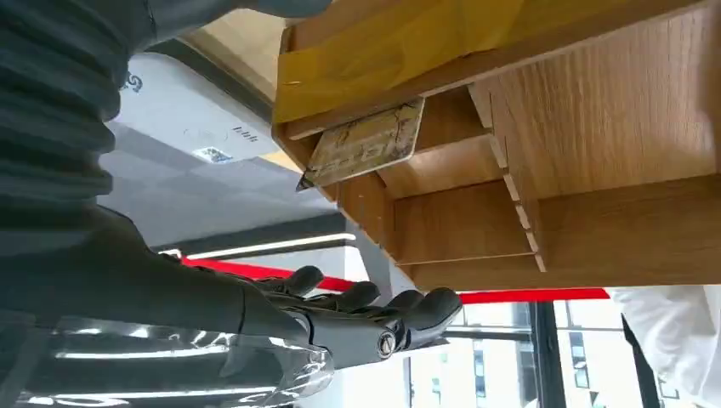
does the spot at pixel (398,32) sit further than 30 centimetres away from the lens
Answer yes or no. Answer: no
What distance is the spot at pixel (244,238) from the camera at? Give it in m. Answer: The camera is 4.092 metres from the spot at pixel (244,238).
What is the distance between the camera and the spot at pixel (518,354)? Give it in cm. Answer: 329.2 centimetres, roughly.
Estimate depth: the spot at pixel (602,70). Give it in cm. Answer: It's about 17.1 centimetres away.
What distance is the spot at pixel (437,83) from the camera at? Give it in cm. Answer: Estimated at 14.5 centimetres.
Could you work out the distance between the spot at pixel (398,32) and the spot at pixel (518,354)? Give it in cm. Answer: Estimated: 370.5 centimetres.
